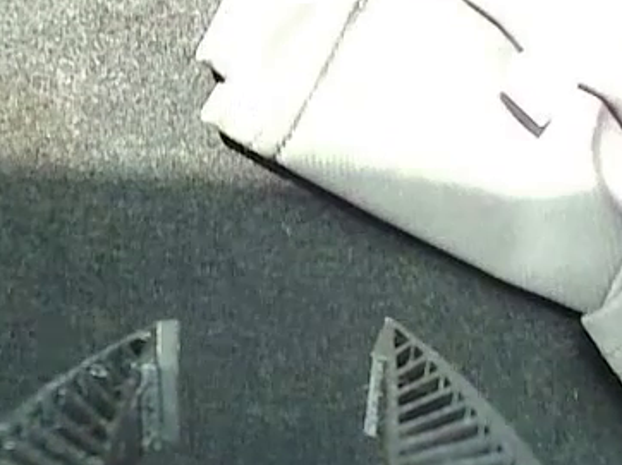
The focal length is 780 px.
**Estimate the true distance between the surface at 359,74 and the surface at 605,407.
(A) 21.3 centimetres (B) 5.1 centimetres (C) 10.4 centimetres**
(C) 10.4 centimetres

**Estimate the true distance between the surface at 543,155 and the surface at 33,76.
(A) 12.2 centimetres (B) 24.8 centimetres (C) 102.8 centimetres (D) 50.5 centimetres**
(A) 12.2 centimetres

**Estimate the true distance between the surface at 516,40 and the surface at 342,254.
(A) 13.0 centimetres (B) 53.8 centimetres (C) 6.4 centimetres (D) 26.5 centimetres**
(C) 6.4 centimetres

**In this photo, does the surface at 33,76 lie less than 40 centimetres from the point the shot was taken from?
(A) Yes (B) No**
(A) Yes

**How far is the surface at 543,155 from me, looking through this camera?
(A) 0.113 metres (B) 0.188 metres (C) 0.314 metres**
(B) 0.188 metres

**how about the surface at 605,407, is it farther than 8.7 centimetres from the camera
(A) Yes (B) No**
(A) Yes

